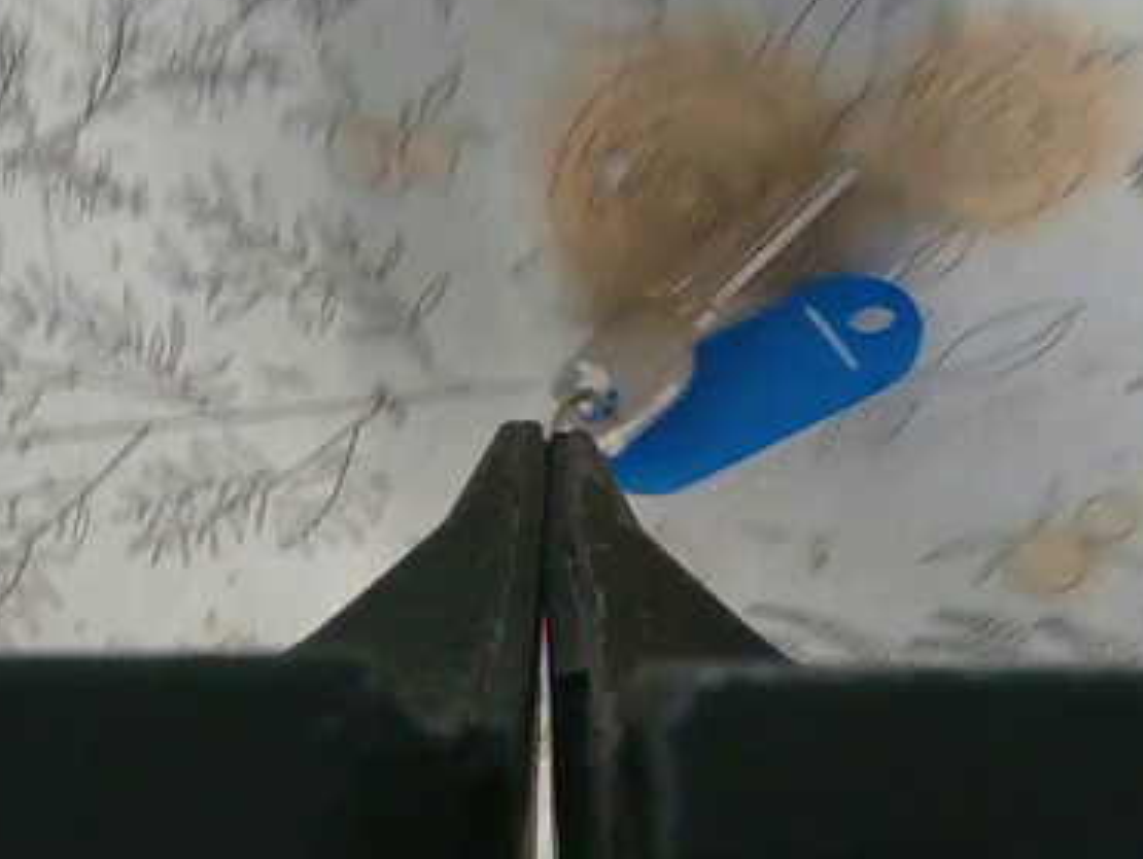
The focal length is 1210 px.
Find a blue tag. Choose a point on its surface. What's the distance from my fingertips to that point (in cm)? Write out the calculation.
Where the fingertips would meet: at (549, 462), depth ≈ 14.9 cm
Blue tag: at (801, 359), depth ≈ 17.2 cm
Ahead = object depth - fingertip depth = 17.2 - 14.9 = 2.3 cm
Right of the fingertips ≈ 3.6 cm
Down from the fingertips ≈ -1.2 cm
Straight-line distance = sqrt(ahead^2 + right^2 + down^2) = sqrt(2.3^2 + 3.6^2 + (-1.2)^2) = 4.4 cm
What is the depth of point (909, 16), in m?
0.157
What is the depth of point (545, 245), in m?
0.175
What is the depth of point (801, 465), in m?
0.181
